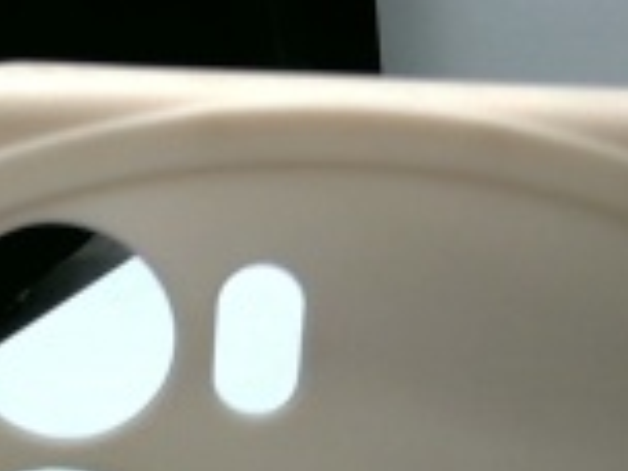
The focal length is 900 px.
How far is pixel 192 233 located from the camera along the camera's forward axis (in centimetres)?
7.0

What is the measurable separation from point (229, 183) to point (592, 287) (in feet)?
0.097

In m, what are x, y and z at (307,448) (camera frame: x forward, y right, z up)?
(0.076, -0.001, -0.018)

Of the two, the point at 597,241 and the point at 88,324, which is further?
the point at 88,324

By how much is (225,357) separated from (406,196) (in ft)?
1.166

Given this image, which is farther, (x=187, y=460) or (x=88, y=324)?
(x=88, y=324)

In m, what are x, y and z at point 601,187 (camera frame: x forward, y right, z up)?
(0.071, 0.021, 0.003)

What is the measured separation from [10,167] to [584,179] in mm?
44

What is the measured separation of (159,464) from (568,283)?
0.121ft

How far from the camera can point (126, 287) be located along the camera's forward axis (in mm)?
487

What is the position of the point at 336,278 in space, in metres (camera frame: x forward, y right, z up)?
(0.072, 0.002, -0.004)

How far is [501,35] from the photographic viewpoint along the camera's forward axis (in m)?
1.660

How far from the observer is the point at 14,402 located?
40.7 cm

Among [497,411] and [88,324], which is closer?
[497,411]

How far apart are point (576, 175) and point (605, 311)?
0.012 meters

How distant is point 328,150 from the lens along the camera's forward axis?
6.8 cm

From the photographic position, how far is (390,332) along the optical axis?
2.89 inches

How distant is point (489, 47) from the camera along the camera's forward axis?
168.4cm

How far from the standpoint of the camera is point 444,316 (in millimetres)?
73

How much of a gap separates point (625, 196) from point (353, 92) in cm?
2.2

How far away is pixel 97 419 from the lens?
0.389m
